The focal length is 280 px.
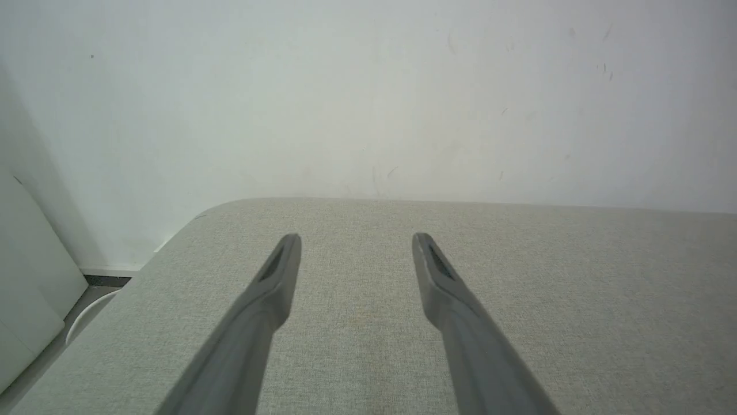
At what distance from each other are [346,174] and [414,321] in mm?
415

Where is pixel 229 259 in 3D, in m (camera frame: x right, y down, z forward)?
(-0.154, 0.067, 0.317)

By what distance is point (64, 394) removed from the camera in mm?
197

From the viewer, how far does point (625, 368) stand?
0.639ft

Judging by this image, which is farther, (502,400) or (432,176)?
(432,176)

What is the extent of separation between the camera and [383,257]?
12.24 inches

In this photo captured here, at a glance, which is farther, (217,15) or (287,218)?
(217,15)

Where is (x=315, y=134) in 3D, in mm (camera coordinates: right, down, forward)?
(-102, -132, 569)

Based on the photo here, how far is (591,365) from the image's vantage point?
199 mm

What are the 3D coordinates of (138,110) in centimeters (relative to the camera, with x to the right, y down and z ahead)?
(-46.0, -18.2, 55.7)

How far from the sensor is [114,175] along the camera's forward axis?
2.096 ft

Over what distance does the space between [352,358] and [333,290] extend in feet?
0.229

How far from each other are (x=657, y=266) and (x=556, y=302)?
14.8cm

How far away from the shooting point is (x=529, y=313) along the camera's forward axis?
24.0 cm

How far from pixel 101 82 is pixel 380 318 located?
0.689 meters

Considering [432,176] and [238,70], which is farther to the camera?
[432,176]

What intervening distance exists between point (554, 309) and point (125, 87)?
0.765 meters

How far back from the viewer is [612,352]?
0.206m

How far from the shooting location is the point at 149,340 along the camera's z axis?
0.231m

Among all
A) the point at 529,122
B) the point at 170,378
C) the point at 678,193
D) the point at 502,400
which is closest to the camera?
the point at 502,400

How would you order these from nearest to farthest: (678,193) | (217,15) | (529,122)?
1. (217,15)
2. (529,122)
3. (678,193)

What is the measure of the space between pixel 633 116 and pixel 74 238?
1.365 m

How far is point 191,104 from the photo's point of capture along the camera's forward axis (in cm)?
54.7
